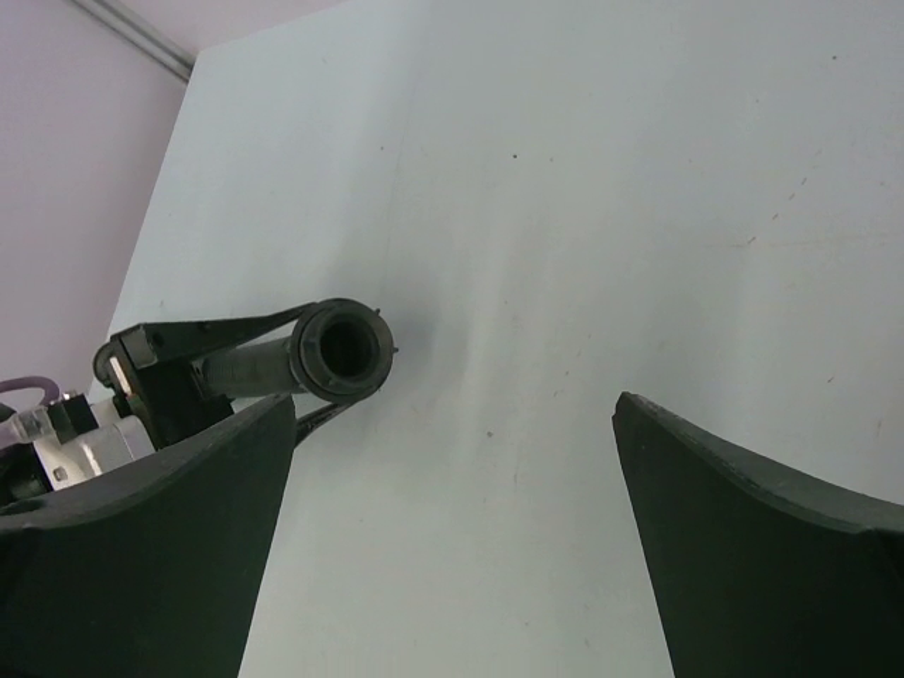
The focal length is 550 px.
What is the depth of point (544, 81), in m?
0.46
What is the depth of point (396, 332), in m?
0.47
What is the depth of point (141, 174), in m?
0.78
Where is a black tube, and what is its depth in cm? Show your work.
Location: (334, 359)
Opposite edges: (226, 351), (393, 351)
Size in the image = 393 - 226 = 167 px
Real size ~ 10.4 cm
Depth = focal length * real size / size in the image = 550 * 10.4 / 167 = 34.3 cm
